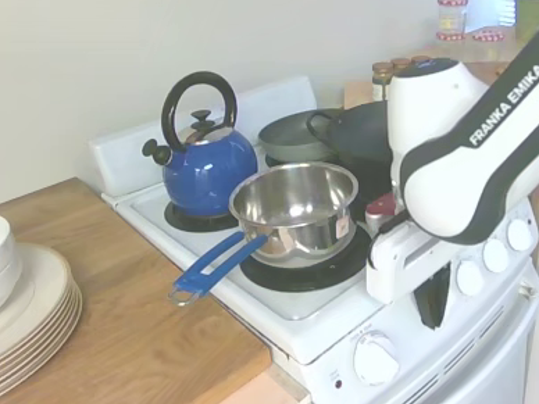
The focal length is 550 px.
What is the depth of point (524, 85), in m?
0.397
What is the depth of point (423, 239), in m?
0.615
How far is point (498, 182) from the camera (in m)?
0.429
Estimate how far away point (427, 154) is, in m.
0.465
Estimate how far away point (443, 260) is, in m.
0.654
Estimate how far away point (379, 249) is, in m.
0.589
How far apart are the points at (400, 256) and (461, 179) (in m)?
0.181
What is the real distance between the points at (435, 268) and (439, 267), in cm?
0.9
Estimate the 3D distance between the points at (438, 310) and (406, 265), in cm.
12.4
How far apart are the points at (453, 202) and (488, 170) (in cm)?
4.1
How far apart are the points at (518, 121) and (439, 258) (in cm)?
29.0
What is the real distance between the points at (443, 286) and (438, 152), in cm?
29.5
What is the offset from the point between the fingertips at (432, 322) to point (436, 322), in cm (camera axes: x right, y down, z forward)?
0.2, -0.6, -1.6
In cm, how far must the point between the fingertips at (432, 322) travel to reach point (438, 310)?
3.1
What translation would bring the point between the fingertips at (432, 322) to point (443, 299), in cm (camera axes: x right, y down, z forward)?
1.0, -3.6, -1.8
